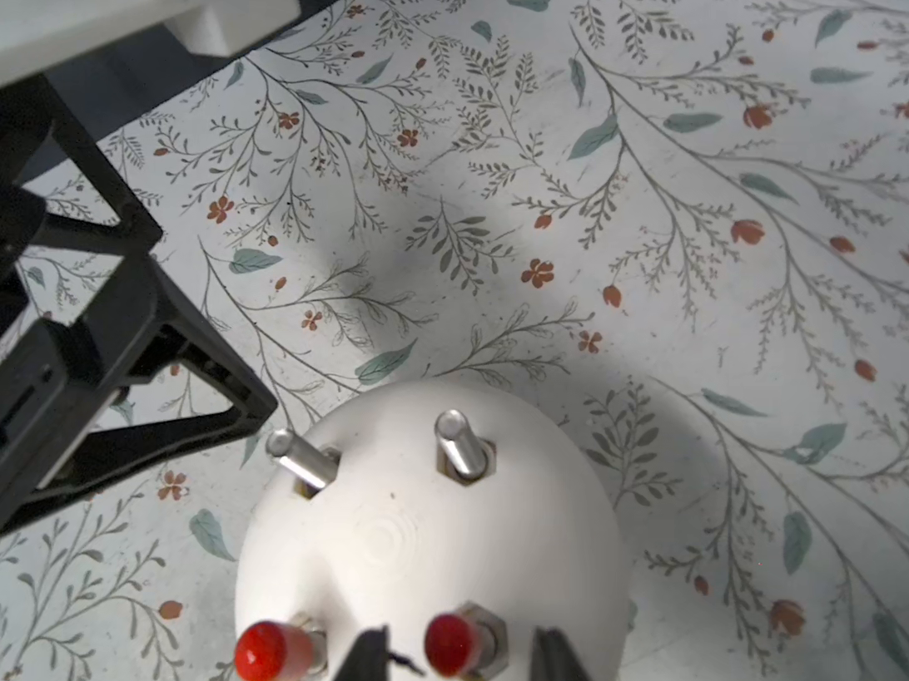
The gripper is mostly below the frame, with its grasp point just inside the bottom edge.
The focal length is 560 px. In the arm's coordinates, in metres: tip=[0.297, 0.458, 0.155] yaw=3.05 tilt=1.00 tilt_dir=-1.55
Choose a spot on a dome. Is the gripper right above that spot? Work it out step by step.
Dome: pixel (434, 544)
Spot straight below the gripper: (525, 680)
Gap right in the picture ≈ -0.012 m
Gap up in the picture ≈ 0.024 m
Picture right, in the arm's axes = (cos(yaw), sin(yaw)) = (cos(3.05), sin(3.05)) = (-0.996, 0.091)
Picture up, in the arm's axes = (-sin(yaw), cos(yaw)) = (-0.091, -0.996)
Move = gap right * picture right + gap up * picture up = -0.012 * (-0.996, 0.091) + 0.024 * (-0.091, -0.996) = (0.010, -0.025) m
Goal = tip + move = (0.297, 0.458) + (0.010, -0.025) = (0.307, 0.433) m
Length of the move = sqrt(0.010^2 + (-0.025)^2) = 0.027 m
Lined up (within 0.02 m)? 0.027 >= 0.02, so no
